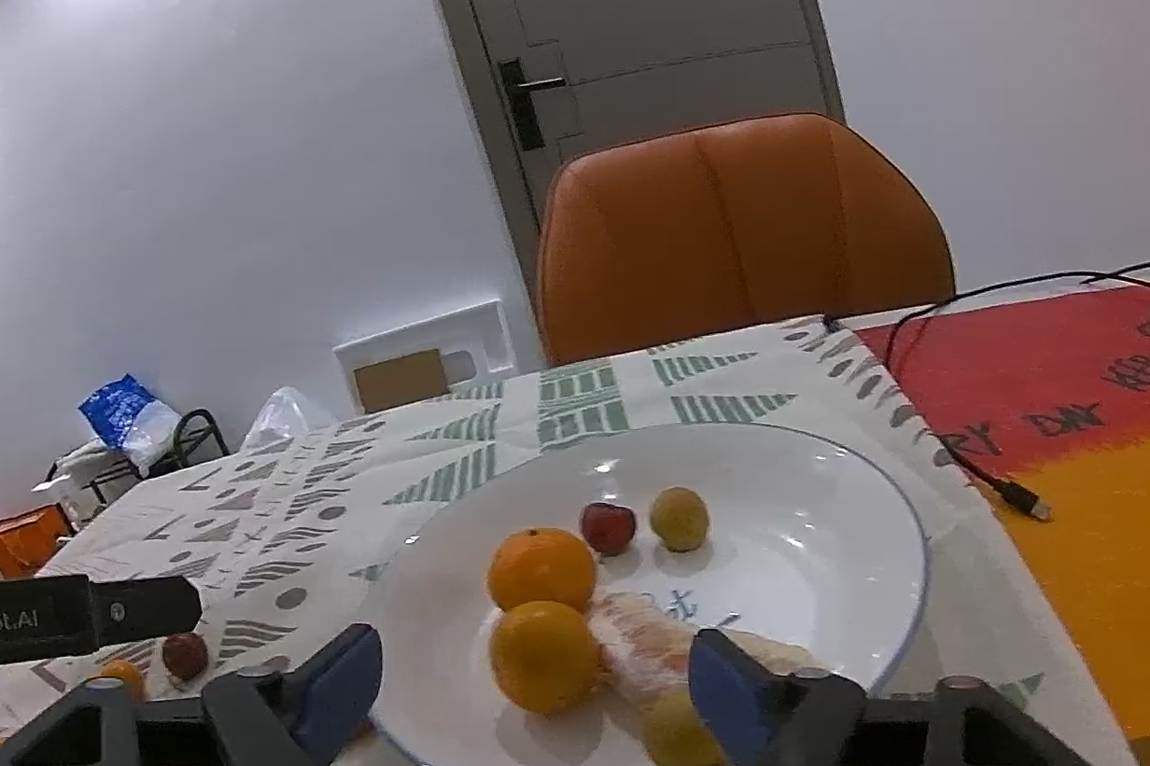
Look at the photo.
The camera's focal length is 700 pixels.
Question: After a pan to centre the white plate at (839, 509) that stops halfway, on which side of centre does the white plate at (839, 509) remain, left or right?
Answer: right

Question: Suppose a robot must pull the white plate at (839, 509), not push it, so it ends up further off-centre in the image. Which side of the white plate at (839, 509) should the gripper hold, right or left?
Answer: right

